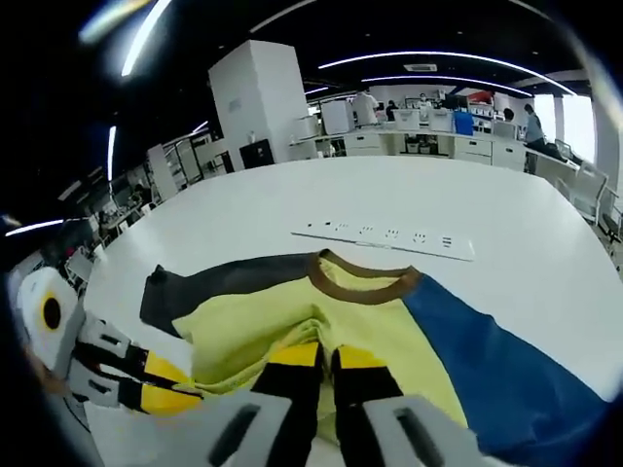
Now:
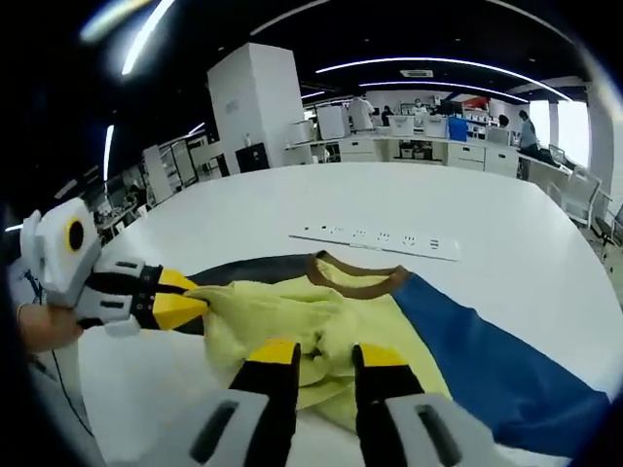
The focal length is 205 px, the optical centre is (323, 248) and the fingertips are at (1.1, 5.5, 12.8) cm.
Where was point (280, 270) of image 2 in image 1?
[281, 271]
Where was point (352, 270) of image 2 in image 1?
[359, 271]
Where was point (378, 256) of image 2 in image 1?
[387, 255]
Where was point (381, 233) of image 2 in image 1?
[389, 230]
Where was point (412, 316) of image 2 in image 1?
[423, 323]
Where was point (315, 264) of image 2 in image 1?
[318, 264]
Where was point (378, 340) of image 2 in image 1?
[384, 347]
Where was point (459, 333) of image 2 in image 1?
[475, 342]
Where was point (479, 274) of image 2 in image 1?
[495, 275]
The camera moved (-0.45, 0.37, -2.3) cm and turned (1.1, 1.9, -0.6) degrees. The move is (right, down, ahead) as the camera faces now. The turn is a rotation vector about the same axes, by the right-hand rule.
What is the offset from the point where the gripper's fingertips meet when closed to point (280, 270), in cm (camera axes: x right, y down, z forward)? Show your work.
Same point in image 1: (281, 271)
Lens distortion: small
With the camera's turn undone = (281, 271) rotated by (-1.1, -1.9, 0.6) degrees = (273, 275)
Disparity in x = 273 − 280 = -7 px, too small to triangulate
Estimated depth ≈ 30.1 cm
Right of the camera = (x − centre x) × depth / focal length = (280 − 323) × 30.1 / 205 = -6.3 cm
Down from the camera = (y − centre y) × depth / focal length = (270 − 248) × 30.1 / 205 = 3.2 cm
Offset = (right, down, depth) − fingertips = (-6.3, 3.2, 30.1) − (1.1, 5.5, 12.8) = (-7.4, -2.3, 17.3) cm
If I closed now, would that point be between the fingertips? no
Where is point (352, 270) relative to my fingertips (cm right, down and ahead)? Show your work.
Same point in image 1: (359, 271)
Lens distortion: small
With the camera's turn undone = (359, 271) rotated by (-1.1, -1.9, 0.6) degrees = (352, 275)
Disparity in y = 275 − 270 = 5 px, too small to triangulate
Estimated depth ≈ 27.7 cm
Right of the camera ≈ 4.1 cm
Down from the camera ≈ 3.0 cm
Offset = (right, down, depth) − fingertips = (4.1, 3.0, 27.7) − (1.1, 5.5, 12.8) = (3.0, -2.5, 14.9) cm
If I closed now, would that point be between the fingertips? no
